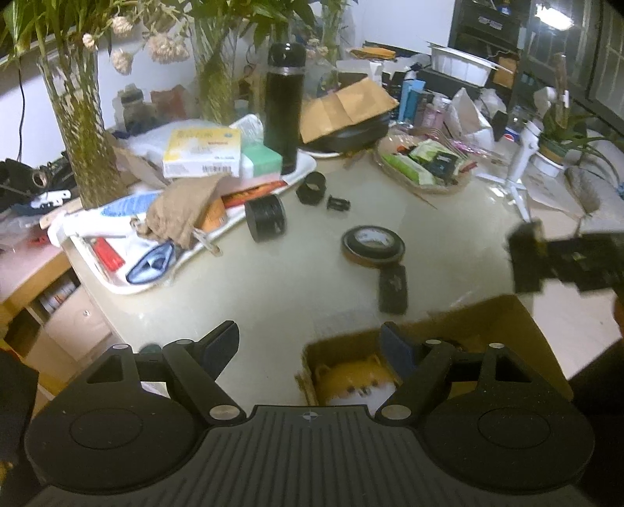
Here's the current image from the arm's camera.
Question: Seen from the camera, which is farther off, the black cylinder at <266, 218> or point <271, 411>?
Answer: It's the black cylinder at <266, 218>.

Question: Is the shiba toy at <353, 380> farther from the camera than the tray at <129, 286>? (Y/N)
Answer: N

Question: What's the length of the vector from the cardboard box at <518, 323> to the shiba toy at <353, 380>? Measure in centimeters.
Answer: Approximately 19.4 cm.

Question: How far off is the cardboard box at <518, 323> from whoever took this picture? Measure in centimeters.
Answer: That's 24.5 cm.

